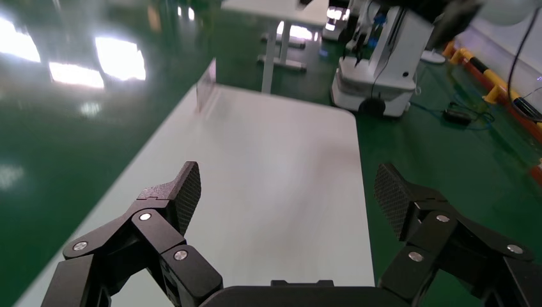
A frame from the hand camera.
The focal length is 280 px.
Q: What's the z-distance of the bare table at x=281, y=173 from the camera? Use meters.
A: 0.65 m
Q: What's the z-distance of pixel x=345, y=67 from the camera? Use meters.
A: 1.63 m
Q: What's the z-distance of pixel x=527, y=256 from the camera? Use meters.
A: 0.09 m
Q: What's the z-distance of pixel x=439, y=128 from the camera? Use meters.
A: 1.78 m
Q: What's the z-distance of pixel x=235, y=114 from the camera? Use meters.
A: 0.78 m
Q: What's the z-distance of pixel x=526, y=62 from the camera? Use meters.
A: 1.80 m
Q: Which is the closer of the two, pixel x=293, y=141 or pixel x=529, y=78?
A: pixel x=293, y=141
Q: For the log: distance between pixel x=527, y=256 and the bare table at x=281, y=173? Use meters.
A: 0.57 m
